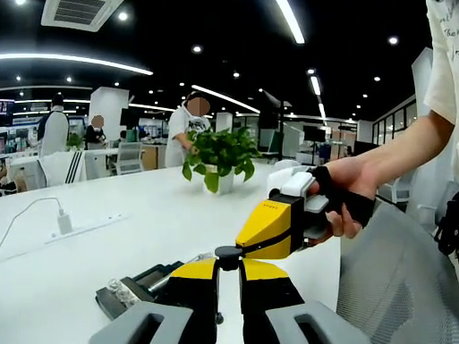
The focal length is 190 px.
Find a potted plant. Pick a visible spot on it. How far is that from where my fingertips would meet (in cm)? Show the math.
Where the fingertips would meet: at (231, 266), depth ≈ 11.6 cm
Potted plant: at (222, 154), depth ≈ 74.6 cm
Ahead = object depth − fingertip depth = 74.6 − 11.6 = 63.0 cm
Right of the fingertips ≈ -1.9 cm
Down from the fingertips ≈ -15.2 cm
Distance = √(ahead² + right² + down²) = √(63.0² + (-1.9)² + (-15.2)²) = 64.8 cm
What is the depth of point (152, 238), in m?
0.419
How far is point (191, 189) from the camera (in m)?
0.866
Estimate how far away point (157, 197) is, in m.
0.717
